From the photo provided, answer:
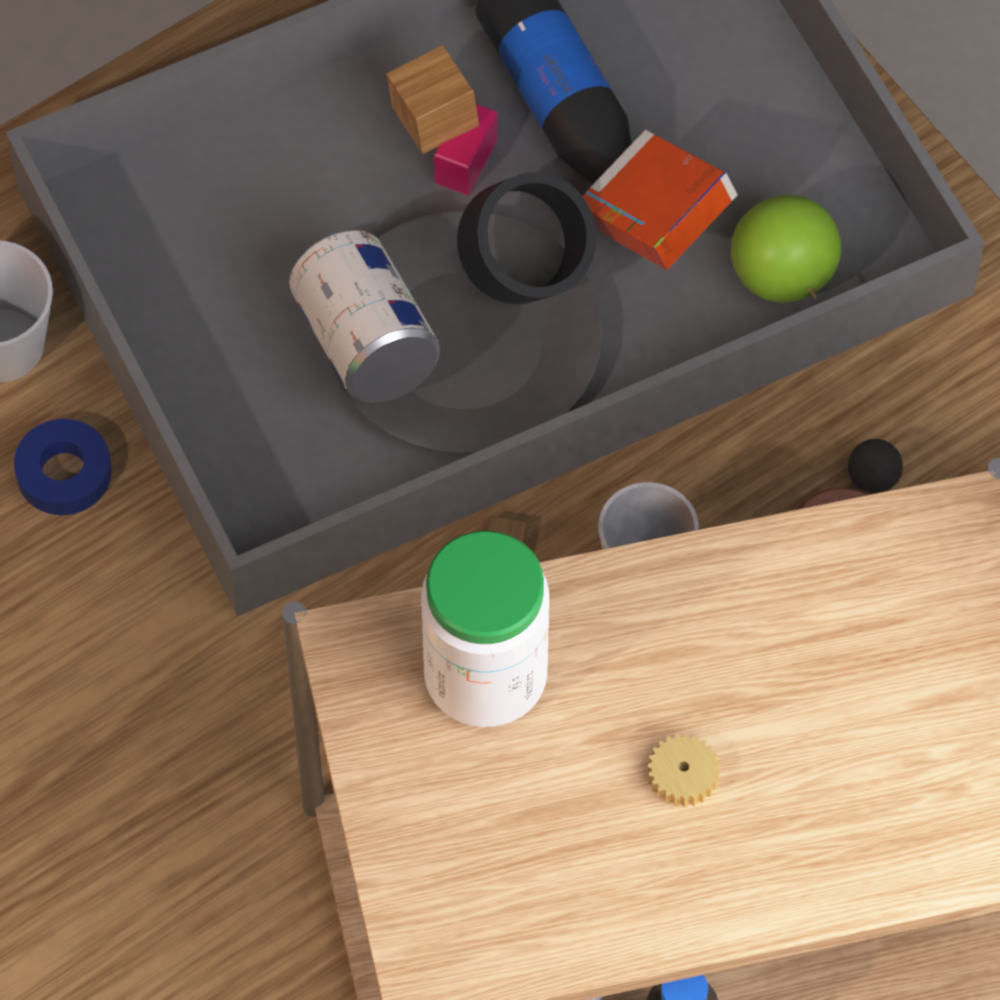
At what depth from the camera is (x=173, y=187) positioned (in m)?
3.134

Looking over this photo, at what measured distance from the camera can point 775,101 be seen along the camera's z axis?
10.397 feet

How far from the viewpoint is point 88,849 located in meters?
2.893

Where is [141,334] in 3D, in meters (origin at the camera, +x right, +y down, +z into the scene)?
(-0.264, -0.122, 3.076)

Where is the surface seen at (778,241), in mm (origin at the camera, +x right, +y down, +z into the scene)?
(202, -187, 3024)

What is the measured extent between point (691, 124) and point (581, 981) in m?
0.867

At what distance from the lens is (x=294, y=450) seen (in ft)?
9.948

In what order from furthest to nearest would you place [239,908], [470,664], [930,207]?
[930,207]
[239,908]
[470,664]

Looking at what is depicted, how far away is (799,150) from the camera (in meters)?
3.149

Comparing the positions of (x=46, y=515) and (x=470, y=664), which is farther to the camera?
(x=46, y=515)

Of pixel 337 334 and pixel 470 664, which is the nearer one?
pixel 470 664

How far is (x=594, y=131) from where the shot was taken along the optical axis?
3091mm

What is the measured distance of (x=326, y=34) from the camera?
10.321 ft

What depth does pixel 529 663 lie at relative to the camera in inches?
99.62

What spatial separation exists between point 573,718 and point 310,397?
535mm

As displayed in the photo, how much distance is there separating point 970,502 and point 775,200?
44.9 cm

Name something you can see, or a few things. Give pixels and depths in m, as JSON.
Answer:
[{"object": "can", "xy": [364, 316], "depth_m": 2.965}, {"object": "block", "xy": [466, 153], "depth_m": 3.099}]

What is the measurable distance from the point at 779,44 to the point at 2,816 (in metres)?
0.848
